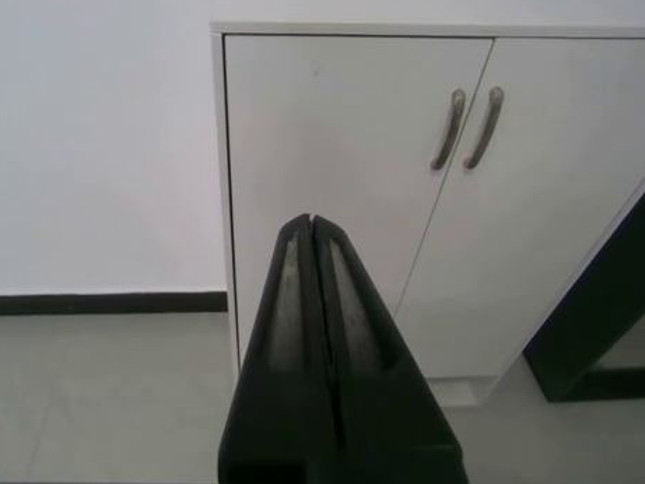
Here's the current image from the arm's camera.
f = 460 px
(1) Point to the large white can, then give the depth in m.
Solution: no large white can in view
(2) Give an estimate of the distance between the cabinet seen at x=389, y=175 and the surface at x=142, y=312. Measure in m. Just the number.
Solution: 0.691
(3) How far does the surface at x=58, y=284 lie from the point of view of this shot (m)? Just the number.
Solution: 0.876
